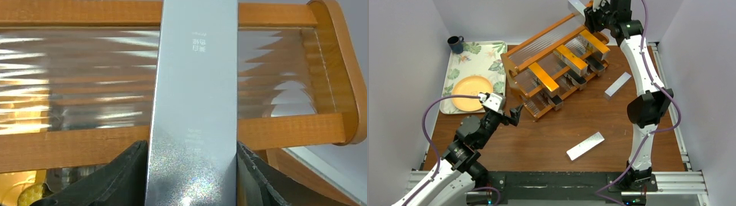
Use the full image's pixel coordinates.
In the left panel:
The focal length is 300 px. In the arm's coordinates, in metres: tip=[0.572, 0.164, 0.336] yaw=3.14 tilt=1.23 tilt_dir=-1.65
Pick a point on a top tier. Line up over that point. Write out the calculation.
Top tier: at (56, 86)
Spot straight below the gripper: (188, 145)
Error right in the picture ≈ -0.072 m
Error up in the picture ≈ 0.038 m
Picture right, in the arm's axes = (cos(yaw), sin(yaw)) = (cos(3.14), sin(3.14)) = (-1.000, 0.002)
Picture up, in the arm's axes = (-sin(yaw), cos(yaw)) = (-0.002, -1.000)
Move = error right × picture right + error up × picture up = -0.072 × (-1.000, 0.002) + 0.038 × (-0.002, -1.000) = (0.072, -0.038) m
Goal = tip + move = (0.572, 0.164) + (0.072, -0.038) = (0.644, 0.126) m
Length of the move = √(0.072² + (-0.038)²) = 0.081 m
Lined up before the move (within 0.02 m)? 0.081 ≥ 0.02, so no
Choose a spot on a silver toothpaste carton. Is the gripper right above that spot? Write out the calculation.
Silver toothpaste carton: at (197, 68)
Spot straight below the gripper: (188, 145)
Error right in the picture ≈ 0.001 m
Error up in the picture ≈ 0.033 m
Picture right, in the arm's axes = (cos(yaw), sin(yaw)) = (cos(3.14), sin(3.14)) = (-1.000, 0.002)
Picture up, in the arm's axes = (-sin(yaw), cos(yaw)) = (-0.002, -1.000)
Move = error right × picture right + error up × picture up = 0.001 × (-1.000, 0.002) + 0.033 × (-0.002, -1.000) = (-0.001, -0.033) m
Goal = tip + move = (0.572, 0.164) + (-0.001, -0.033) = (0.571, 0.131) m
Length of the move = √((-0.001)² + (-0.033)²) = 0.033 m
Lined up (within 0.02 m)? 0.033 ≥ 0.02, so no
